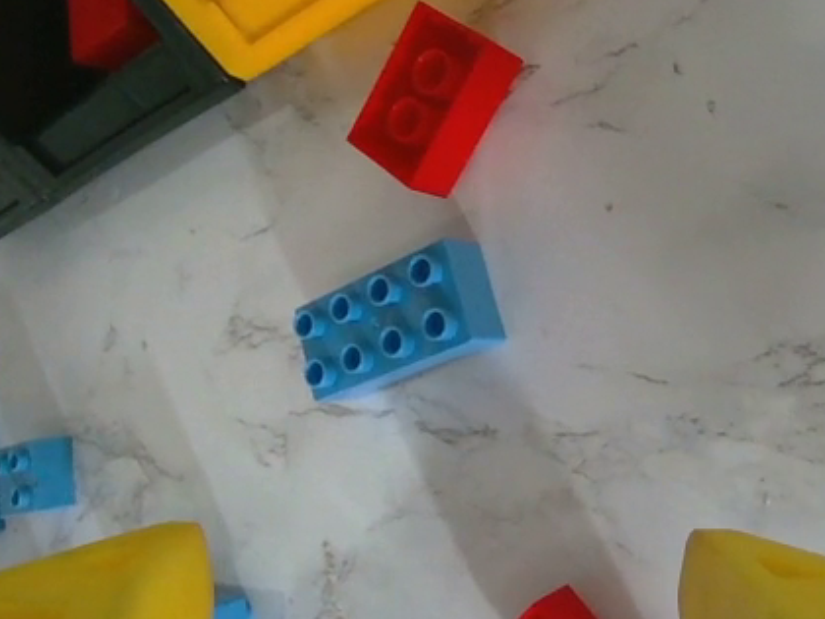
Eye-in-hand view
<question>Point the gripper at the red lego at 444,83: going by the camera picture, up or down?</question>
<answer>up</answer>
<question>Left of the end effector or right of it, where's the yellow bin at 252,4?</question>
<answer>left</answer>
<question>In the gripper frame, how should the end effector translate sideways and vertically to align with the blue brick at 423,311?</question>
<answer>left: 7 millimeters and down: 33 millimeters</answer>
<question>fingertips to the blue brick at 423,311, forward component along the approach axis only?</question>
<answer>approximately 128 millimeters</answer>
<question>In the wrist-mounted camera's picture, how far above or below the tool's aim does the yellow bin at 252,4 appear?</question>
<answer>up: 46 millimeters</answer>
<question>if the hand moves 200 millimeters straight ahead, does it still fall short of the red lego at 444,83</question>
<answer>no</answer>
